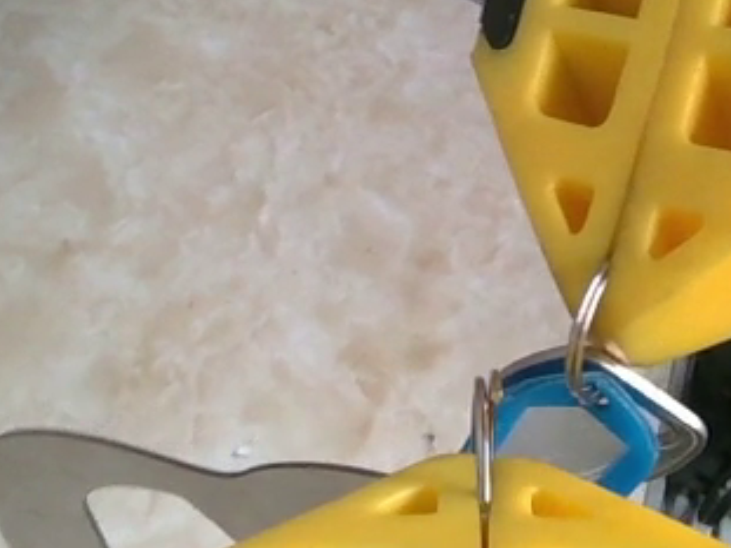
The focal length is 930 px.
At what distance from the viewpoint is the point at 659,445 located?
114 millimetres

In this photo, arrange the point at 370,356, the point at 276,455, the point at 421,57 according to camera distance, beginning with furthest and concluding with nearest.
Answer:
the point at 421,57 → the point at 370,356 → the point at 276,455

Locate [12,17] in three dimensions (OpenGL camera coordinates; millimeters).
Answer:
(-233, 171, -629)

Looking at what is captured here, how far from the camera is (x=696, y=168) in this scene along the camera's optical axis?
0.095 meters

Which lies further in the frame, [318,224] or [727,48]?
[318,224]

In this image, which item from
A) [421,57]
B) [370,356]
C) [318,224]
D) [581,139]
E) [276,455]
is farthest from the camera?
[421,57]

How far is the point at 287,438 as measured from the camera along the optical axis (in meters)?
0.510

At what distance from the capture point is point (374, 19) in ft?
2.360

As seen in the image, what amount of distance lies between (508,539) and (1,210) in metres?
0.521

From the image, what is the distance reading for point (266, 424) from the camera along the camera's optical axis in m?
0.513

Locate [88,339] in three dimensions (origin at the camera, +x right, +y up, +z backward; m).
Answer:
(-0.145, -0.033, -0.515)

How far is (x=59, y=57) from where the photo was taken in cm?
61.9

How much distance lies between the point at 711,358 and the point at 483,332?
0.480 feet

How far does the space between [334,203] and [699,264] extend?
0.516 meters

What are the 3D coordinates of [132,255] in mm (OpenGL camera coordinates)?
(-132, 12, -551)

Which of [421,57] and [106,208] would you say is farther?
[421,57]

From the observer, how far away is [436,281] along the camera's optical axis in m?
0.592

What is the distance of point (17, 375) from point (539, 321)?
30.5 centimetres

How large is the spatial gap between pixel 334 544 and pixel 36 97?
1.880ft

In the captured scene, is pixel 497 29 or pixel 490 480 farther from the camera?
pixel 497 29

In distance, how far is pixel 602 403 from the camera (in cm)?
10.9

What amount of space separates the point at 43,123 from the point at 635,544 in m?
0.568

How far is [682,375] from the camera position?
594mm
